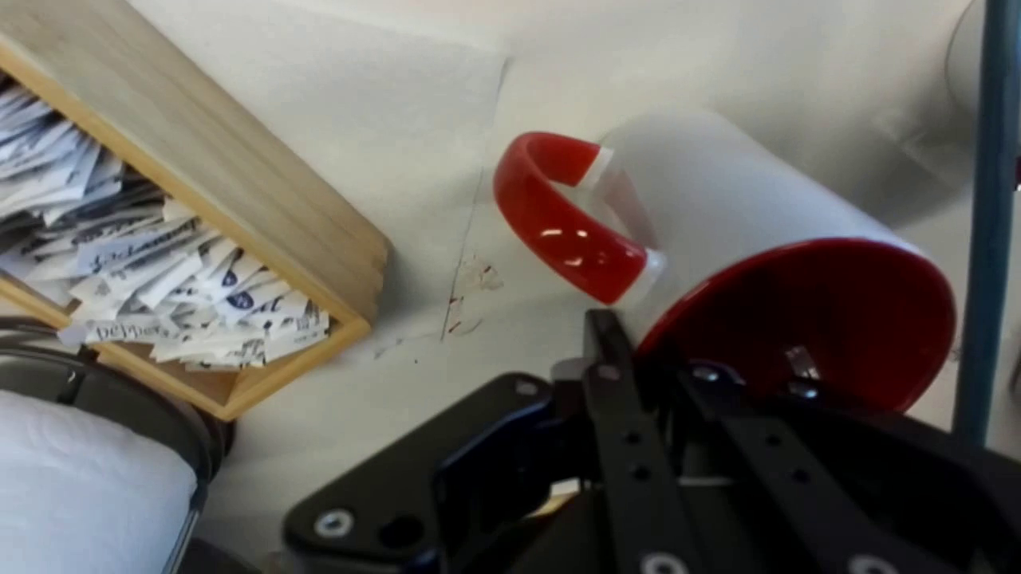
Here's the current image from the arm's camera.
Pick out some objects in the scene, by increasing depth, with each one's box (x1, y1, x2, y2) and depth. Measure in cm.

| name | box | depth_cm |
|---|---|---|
| wooden box | [0, 0, 388, 419] | 18.0 |
| white paper towel roll | [130, 0, 505, 337] | 23.9 |
| white paper towel roll | [0, 391, 195, 574] | 25.1 |

